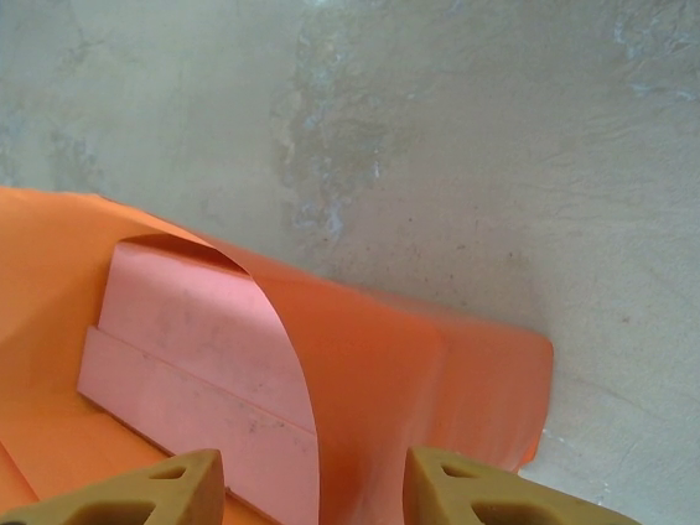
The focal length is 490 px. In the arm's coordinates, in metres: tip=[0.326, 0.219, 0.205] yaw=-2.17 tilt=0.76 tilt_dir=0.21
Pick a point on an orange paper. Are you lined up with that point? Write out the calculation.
Orange paper: pixel (402, 377)
Where the gripper would land if it went straight down: (528, 368)
Offset right in the image ~ 0.010 m, after correcting for the viewing angle (in raw pixels, the point is left of the landing spot)
Offset up in the image ~ 0.016 m
Image right, in the arm's axes = (cos(yaw), sin(yaw)) = (cos(-2.17), sin(-2.17)) = (-0.564, -0.826)
Image up, in the arm's axes = (-sin(yaw), cos(yaw)) = (0.826, -0.564)
Move = offset right * image right + offset up * image up = 0.010 * (-0.564, -0.826) + 0.016 * (0.826, -0.564) = (0.008, -0.017) m
New position = tip + move = (0.326, 0.219) + (0.008, -0.017) = (0.334, 0.202) m
Distance to move = sqrt(0.008**2 + (-0.017)**2) = 0.019 m
Lined up (within 0.02 m)? 0.019 < 0.02, so yes
